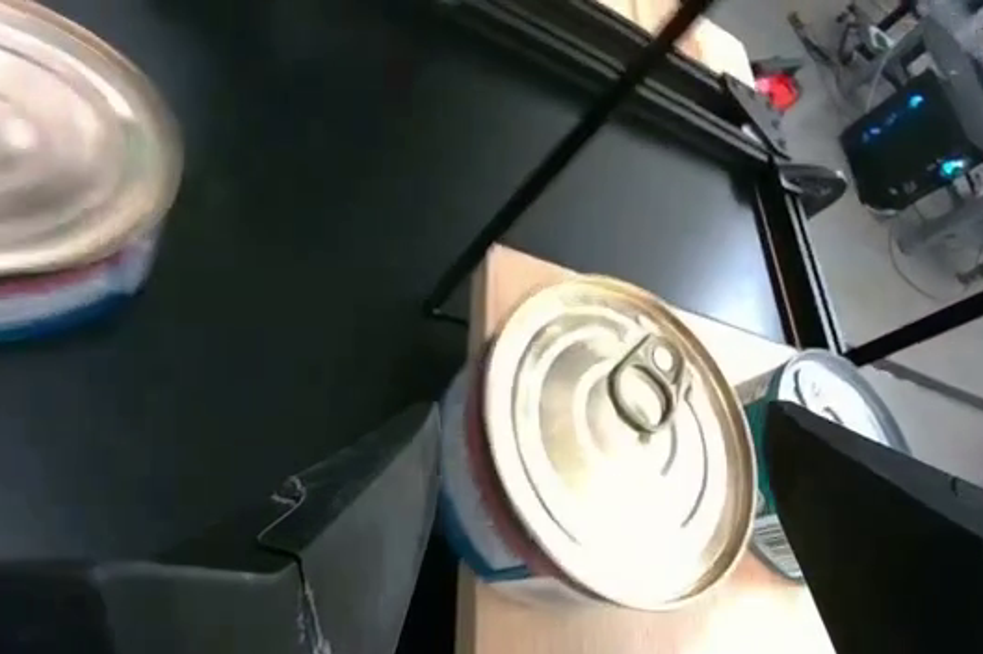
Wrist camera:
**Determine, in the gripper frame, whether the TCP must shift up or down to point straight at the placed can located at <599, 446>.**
down

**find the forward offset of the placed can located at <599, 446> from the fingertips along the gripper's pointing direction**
3.5 centimeters

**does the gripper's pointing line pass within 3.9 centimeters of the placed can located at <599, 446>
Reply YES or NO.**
YES

